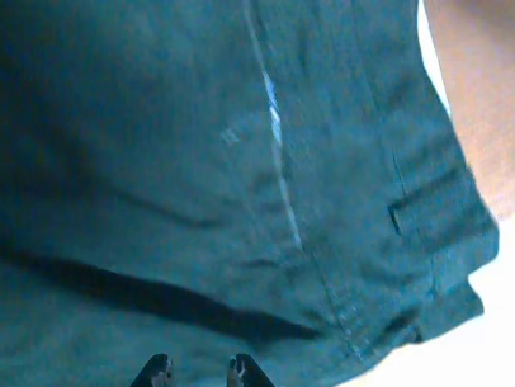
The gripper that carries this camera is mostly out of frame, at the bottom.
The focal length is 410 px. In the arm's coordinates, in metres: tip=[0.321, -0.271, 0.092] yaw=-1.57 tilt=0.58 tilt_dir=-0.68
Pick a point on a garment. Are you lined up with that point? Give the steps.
Garment: pixel (157, 177)
Spot straight below the gripper: (119, 302)
Error right in the image ≈ 0.016 m
Error up in the image ≈ 0.056 m
Image right, in the arm's axes = (cos(yaw), sin(yaw)) = (cos(-1.57), sin(-1.57)) = (0.001, -1.000)
Image up, in the arm's axes = (-sin(yaw), cos(yaw)) = (1.000, 0.001)
Move = error right * image right + error up * image up = 0.016 * (0.001, -1.000) + 0.056 * (1.000, 0.001) = (0.056, -0.016) m
Goal = tip + move = (0.321, -0.271) + (0.056, -0.016) = (0.377, -0.287) m
Length of the move = sqrt(0.056^2 + (-0.016)^2) = 0.058 m
Lined up (within 0.02 m)? 0.058 >= 0.02, so no
